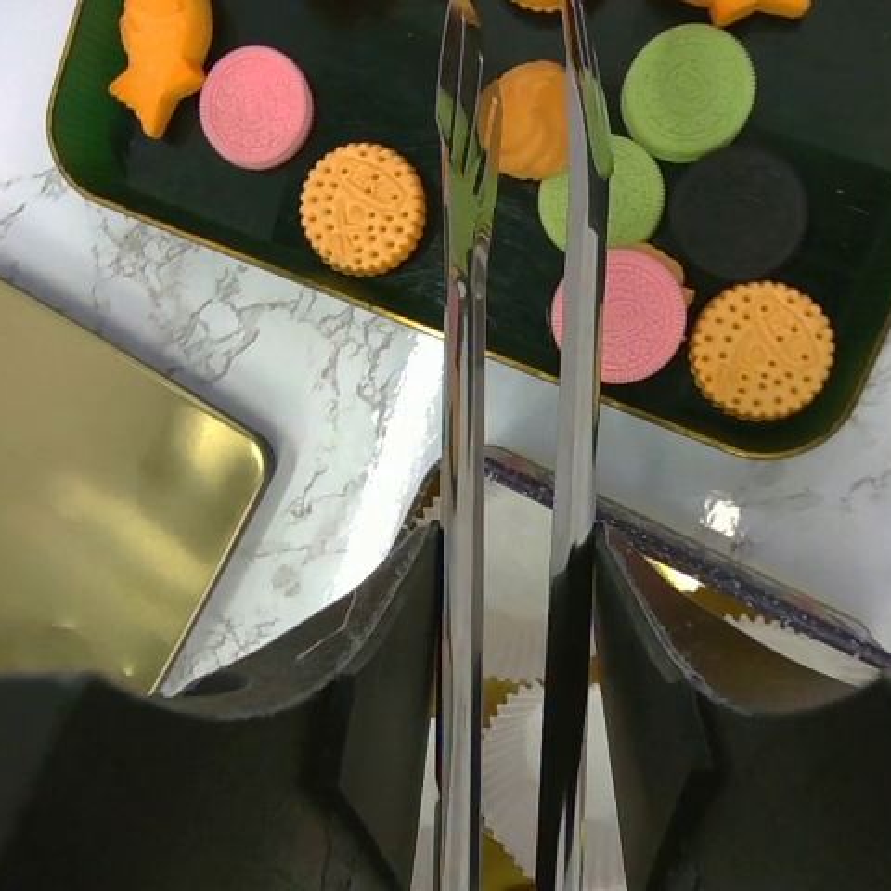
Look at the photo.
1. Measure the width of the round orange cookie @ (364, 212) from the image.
About 47 millimetres.
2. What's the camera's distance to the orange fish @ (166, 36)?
About 269 millimetres.
